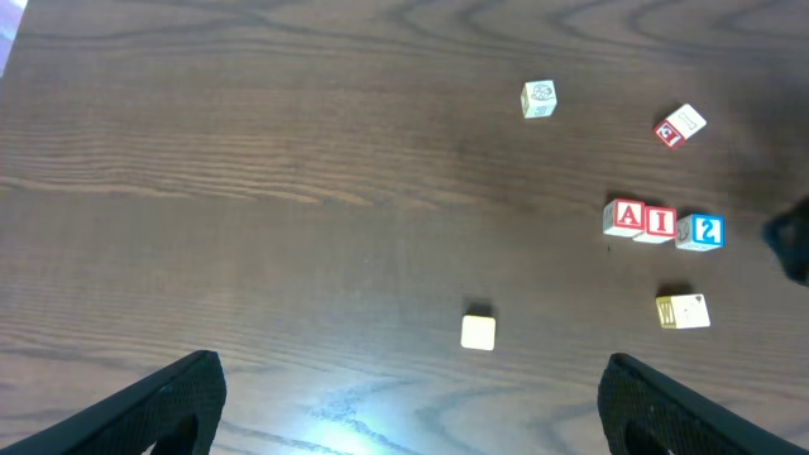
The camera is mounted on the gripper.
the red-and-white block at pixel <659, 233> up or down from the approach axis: down
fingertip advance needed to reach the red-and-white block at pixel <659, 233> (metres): 0.287
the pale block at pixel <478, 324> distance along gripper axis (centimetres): 24.3
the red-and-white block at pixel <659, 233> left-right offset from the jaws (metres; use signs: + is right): 0.247
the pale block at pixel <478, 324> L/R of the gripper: right
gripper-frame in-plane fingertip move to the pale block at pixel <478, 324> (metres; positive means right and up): [0.068, -0.184]
